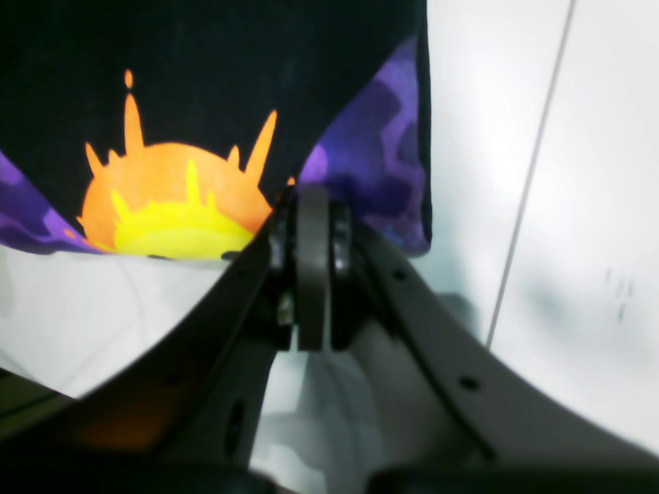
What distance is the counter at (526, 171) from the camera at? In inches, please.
5.2 inches
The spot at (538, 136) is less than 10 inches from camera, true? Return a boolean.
true
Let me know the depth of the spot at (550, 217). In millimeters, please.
132 millimeters
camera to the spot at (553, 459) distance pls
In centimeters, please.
4.5 centimeters
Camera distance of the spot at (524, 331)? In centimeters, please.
13.7 centimeters
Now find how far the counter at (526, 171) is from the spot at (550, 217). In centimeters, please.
1.8 centimeters
